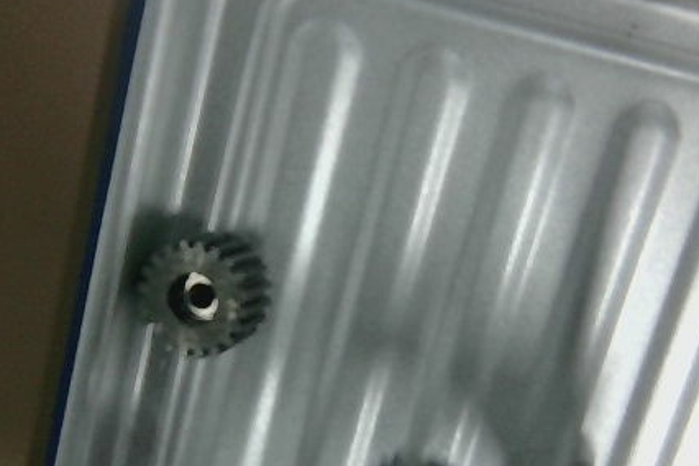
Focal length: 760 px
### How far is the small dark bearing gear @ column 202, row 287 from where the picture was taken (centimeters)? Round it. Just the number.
14

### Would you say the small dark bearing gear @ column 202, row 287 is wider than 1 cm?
Yep

